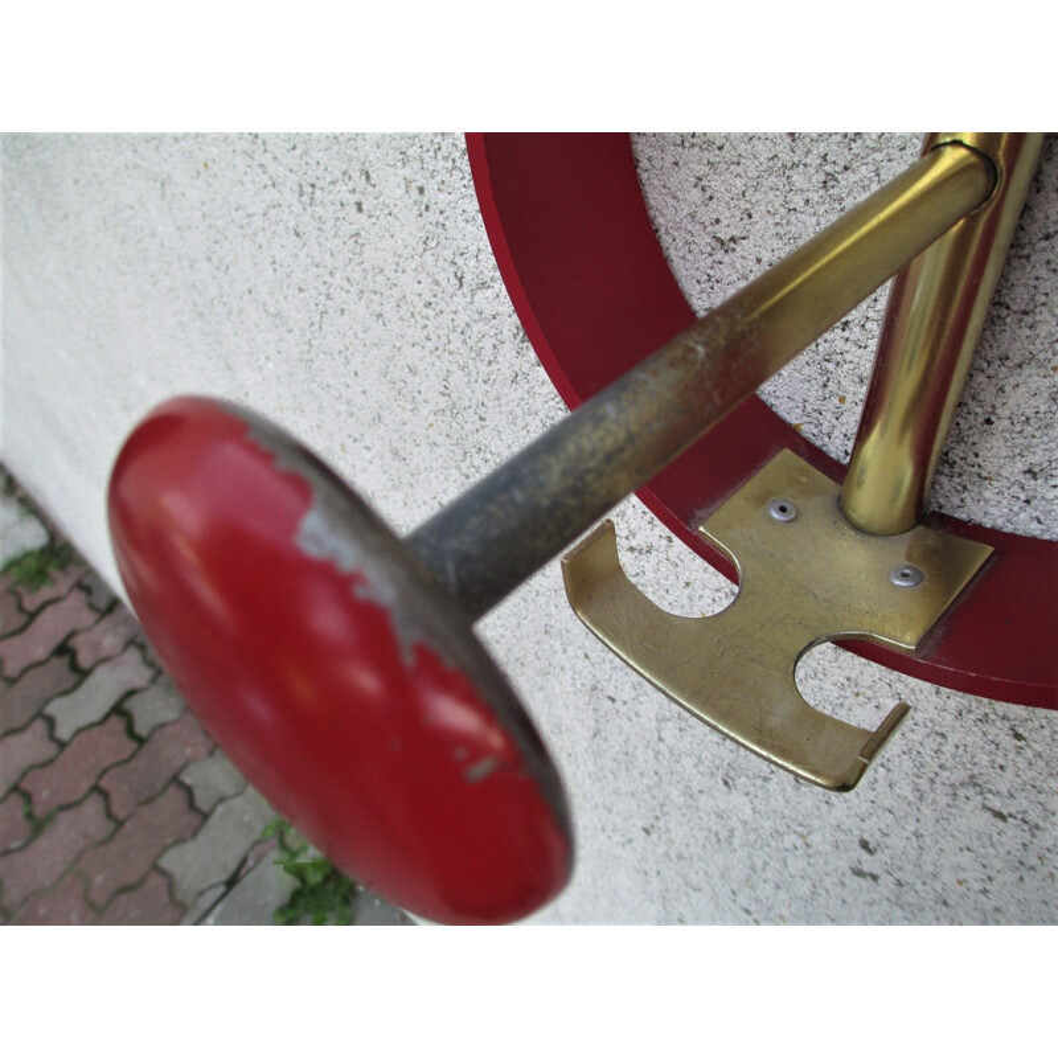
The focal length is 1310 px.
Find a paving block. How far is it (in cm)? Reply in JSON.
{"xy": [139, 844], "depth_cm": 167.0}
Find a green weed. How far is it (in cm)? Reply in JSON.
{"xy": [312, 882], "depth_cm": 159.9}
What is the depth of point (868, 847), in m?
0.810
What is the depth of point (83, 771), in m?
1.750
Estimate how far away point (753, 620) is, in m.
0.594
